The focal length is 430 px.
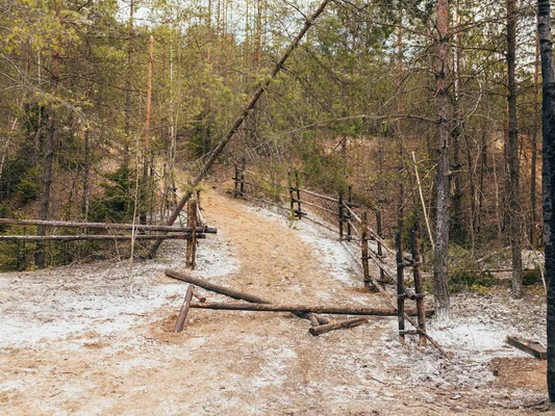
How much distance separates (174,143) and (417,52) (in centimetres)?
485

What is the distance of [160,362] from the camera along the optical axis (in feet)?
16.8

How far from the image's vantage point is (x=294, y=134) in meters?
7.87

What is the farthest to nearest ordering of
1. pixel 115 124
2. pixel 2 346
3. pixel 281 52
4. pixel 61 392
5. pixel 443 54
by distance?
pixel 115 124 > pixel 281 52 > pixel 443 54 > pixel 2 346 > pixel 61 392

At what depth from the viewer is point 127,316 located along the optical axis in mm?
6839

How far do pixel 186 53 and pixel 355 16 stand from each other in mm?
5976

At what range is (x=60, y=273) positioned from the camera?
9.33 metres

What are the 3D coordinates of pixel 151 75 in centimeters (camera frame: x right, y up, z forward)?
(-328, 345, 1122)

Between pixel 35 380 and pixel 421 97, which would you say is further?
pixel 421 97

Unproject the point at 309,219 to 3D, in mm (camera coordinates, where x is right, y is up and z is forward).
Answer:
(1178, -438, 15926)

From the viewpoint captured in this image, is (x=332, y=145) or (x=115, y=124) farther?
(x=115, y=124)

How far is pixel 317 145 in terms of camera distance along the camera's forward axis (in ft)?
26.8

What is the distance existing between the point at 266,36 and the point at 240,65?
7.26ft

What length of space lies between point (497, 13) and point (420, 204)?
292 inches

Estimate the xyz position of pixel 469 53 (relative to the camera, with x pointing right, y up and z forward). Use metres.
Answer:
(4.40, 3.56, 10.08)

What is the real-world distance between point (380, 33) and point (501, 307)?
514 cm

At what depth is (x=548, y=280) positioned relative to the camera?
160 inches

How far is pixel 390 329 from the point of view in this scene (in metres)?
6.72

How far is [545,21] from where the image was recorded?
12.1 ft

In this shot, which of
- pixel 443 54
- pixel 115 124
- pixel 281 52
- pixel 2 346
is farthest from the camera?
pixel 115 124

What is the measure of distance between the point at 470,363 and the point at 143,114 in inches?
401

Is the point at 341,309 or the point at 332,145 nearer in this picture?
the point at 341,309

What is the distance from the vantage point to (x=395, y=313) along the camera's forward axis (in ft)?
22.1
